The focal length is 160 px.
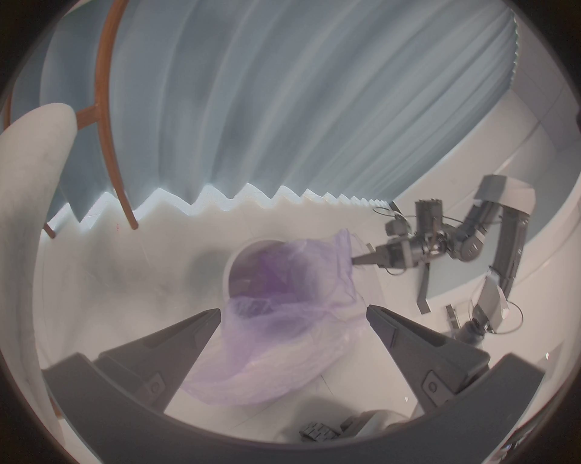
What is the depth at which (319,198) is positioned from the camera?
1033mm

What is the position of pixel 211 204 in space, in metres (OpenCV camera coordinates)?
(-0.316, -0.116, 0.586)

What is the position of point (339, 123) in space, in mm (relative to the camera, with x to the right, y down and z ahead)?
(206, -459, 560)

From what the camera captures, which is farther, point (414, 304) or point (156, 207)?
point (414, 304)

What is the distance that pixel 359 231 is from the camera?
3.589 ft

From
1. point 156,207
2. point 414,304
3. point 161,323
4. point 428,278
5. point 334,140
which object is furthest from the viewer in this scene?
point 428,278

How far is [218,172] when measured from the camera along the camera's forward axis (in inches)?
20.95

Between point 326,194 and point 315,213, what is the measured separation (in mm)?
268

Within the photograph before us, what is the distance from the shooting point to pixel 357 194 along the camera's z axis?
1.241 metres

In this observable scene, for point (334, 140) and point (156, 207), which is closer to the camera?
point (156, 207)

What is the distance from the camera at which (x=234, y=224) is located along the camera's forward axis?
23.49 inches

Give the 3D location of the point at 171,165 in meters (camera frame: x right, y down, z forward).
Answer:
(-0.367, -0.210, 0.389)

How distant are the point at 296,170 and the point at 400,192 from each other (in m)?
1.681

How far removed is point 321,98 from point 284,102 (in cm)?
11.8

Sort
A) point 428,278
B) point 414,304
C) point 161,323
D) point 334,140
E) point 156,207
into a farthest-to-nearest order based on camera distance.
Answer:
point 428,278, point 414,304, point 334,140, point 156,207, point 161,323

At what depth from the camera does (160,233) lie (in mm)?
422

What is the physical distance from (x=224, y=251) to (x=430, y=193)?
2298 mm

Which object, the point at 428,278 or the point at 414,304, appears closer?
the point at 414,304

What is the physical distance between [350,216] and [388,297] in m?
0.620

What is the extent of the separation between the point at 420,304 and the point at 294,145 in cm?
152.2

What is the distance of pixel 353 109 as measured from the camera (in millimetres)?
504

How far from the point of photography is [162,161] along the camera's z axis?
38.2cm

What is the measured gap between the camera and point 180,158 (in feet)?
1.212
